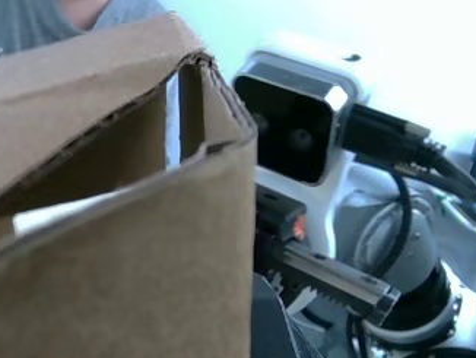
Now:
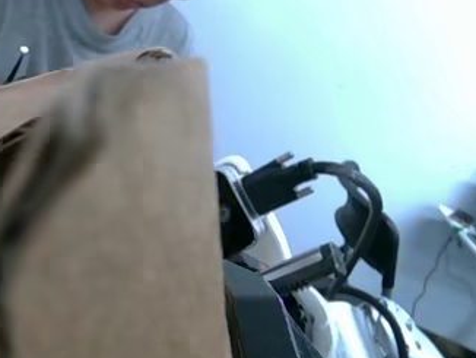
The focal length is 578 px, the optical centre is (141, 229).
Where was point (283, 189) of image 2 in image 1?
moved
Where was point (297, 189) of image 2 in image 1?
moved
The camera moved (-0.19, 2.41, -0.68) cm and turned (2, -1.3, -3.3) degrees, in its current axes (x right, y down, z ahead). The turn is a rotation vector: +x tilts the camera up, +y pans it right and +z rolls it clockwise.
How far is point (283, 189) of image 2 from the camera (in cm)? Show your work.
Match in image 1: it moved, so can't triangulate
Estimated depth ≈ 25.9 cm
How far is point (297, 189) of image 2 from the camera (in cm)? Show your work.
Match in image 1: it moved, so can't triangulate
Estimated depth ≈ 26.7 cm
